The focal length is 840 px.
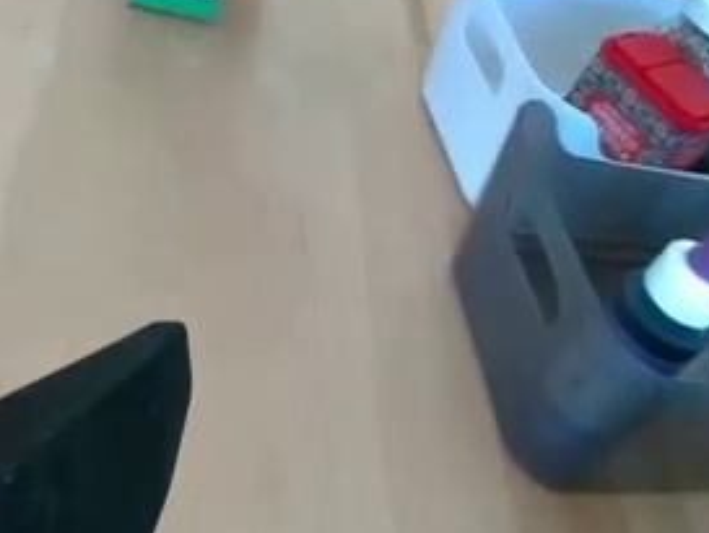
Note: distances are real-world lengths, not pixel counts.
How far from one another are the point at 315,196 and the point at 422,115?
101 mm

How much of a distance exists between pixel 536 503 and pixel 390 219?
0.464 feet

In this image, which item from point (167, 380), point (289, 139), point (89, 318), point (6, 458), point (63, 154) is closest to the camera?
point (6, 458)

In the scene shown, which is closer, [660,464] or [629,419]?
[629,419]

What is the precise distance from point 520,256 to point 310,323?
8.8cm

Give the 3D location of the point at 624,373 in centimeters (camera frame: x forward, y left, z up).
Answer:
(26.6, -8.7, -3.4)

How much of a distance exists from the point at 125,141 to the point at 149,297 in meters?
0.08

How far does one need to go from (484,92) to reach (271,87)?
4.19 inches

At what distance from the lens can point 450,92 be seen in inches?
16.95

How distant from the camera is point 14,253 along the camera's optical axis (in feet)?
1.00

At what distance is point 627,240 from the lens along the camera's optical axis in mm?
405

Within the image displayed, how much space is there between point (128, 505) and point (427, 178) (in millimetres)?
338

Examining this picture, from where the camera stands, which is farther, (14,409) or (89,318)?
(89,318)

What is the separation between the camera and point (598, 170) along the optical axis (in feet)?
1.20

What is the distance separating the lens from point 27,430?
3.02 inches

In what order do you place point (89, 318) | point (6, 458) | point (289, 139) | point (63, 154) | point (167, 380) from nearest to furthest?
point (6, 458) < point (167, 380) < point (89, 318) < point (63, 154) < point (289, 139)

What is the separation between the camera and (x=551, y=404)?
29.6cm

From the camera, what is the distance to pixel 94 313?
30.0 centimetres

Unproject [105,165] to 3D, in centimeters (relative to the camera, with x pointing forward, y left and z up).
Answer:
(34.7, 10.0, 4.2)

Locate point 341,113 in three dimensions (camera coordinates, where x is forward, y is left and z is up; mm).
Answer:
(426, 6, 78)

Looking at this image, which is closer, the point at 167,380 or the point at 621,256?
the point at 167,380

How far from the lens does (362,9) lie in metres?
0.50

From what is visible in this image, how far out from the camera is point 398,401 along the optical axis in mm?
319
